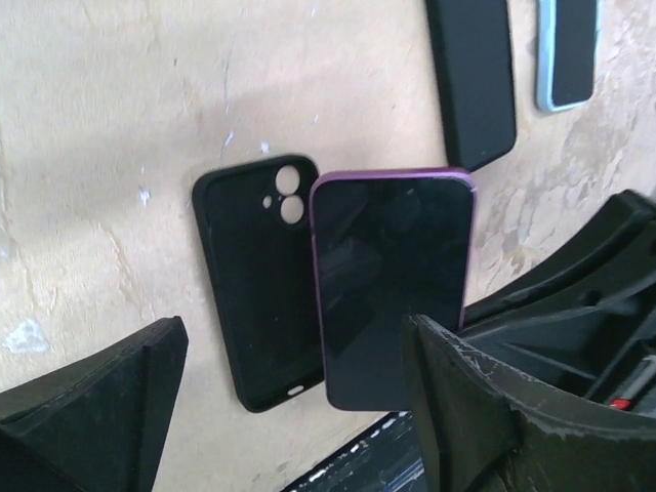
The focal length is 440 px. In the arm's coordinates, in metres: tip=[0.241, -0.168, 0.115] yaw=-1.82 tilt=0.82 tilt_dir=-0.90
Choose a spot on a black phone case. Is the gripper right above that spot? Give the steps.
Black phone case: at (254, 287)
Where the gripper would land: (191, 260)
Offset right in the picture ≈ 0.035 m
Offset up in the picture ≈ -0.020 m
Picture right, in the arm's axes = (cos(yaw), sin(yaw)) = (cos(-1.82), sin(-1.82)) = (-0.247, -0.969)
Picture up, in the arm's axes = (-sin(yaw), cos(yaw)) = (0.969, -0.247)
Move = offset right × picture right + offset up × picture up = 0.035 × (-0.247, -0.969) + (-0.020) × (0.969, -0.247) = (-0.028, -0.029) m
Target = tip + move = (0.241, -0.168) + (-0.028, -0.029) = (0.213, -0.197) m
Length of the move = √((-0.028)² + (-0.029)²) = 0.040 m
Lined up (within 0.02 m)? 0.040 ≥ 0.02, so no
